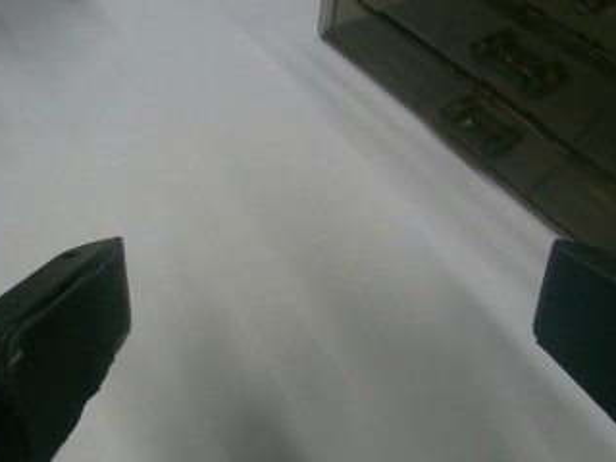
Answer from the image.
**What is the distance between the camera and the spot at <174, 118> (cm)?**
20.6

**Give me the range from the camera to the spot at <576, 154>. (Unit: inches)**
6.6

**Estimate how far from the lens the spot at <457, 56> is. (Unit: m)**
0.189

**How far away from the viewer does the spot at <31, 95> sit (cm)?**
20.5

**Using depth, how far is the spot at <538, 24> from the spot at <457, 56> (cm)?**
3.6

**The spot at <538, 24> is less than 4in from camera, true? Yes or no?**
No.

